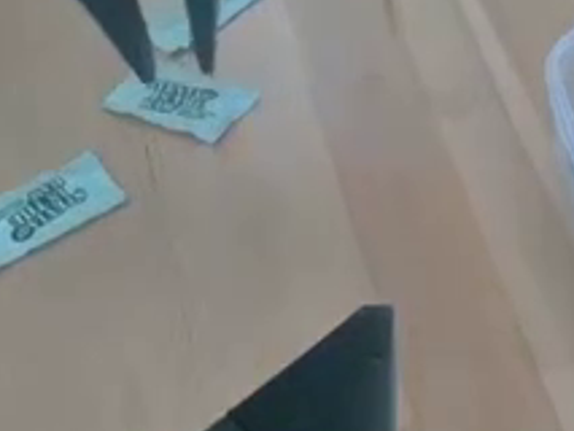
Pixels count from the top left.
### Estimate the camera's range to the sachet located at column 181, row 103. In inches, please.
15.6 in.

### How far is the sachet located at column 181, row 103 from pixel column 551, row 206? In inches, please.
6.6 in.

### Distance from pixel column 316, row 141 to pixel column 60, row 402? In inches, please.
5.7 in.

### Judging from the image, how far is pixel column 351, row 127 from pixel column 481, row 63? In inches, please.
2.8 in.

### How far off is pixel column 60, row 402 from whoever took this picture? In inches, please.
12.1 in.

